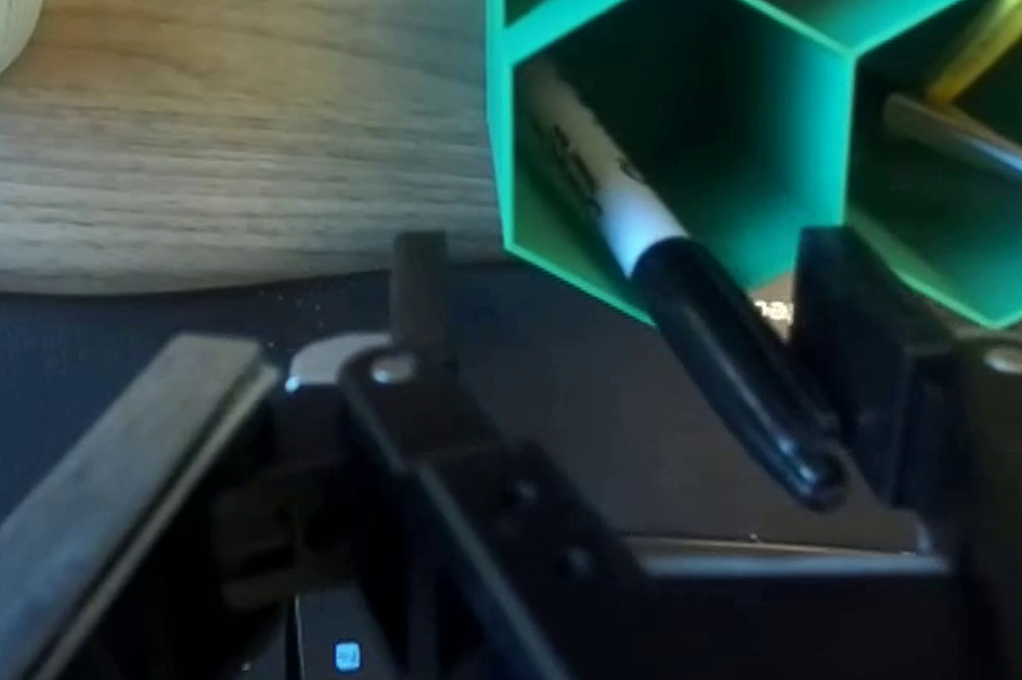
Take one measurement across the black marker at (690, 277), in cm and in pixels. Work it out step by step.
Physical span: about 1.3 cm
Edges: (646, 310), (716, 259)
Span in the image = sqrt((716 - 646)^2 + (310 - 259)^2) = 87 px
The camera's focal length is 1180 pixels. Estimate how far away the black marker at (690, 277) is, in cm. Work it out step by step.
Distance = focal length * physical span / span in the image = 1180 * 1.3 / 87 = 17.6 cm
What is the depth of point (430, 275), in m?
0.152
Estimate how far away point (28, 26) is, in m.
0.266
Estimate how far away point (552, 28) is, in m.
0.182
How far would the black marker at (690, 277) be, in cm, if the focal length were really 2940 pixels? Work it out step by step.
Distance = focal length * physical span / span in the image = 2940 * 1.3 / 87 = 43.9 cm
